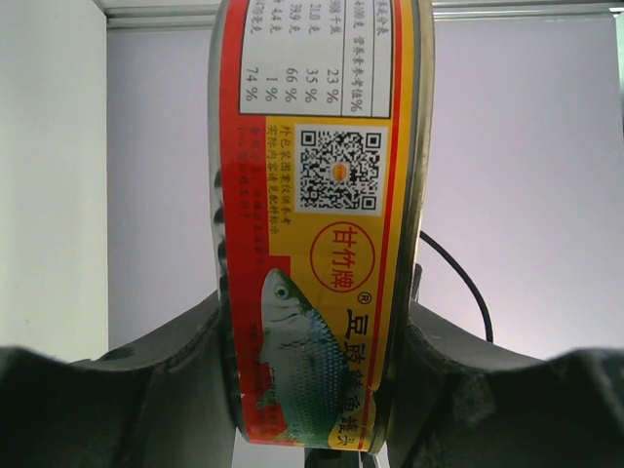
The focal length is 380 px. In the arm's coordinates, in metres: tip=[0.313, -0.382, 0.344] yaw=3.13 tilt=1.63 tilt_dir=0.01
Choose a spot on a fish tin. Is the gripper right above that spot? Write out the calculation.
Fish tin: pixel (322, 83)
Spot straight below the gripper: left of the image
Gap right in the image ≈ 0.014 m
Gap up in the image ≈ -0.090 m
Image right, in the arm's axes = (cos(yaw), sin(yaw)) = (cos(3.13), sin(3.13)) = (-1.000, 0.012)
Image up, in the arm's axes = (-sin(yaw), cos(yaw)) = (-0.012, -1.000)
Move = gap right × image right + gap up × image up = 0.014 × (-1.000, 0.012) + (-0.090) × (-0.012, -1.000) = (-0.013, 0.090) m
Goal = tip + move = (0.313, -0.382) + (-0.013, 0.090) = (0.300, -0.292) m
Distance to move = √((-0.013)² + 0.090²) = 0.091 m
Lined up (within 0.02 m)? 0.091 ≥ 0.02, so no
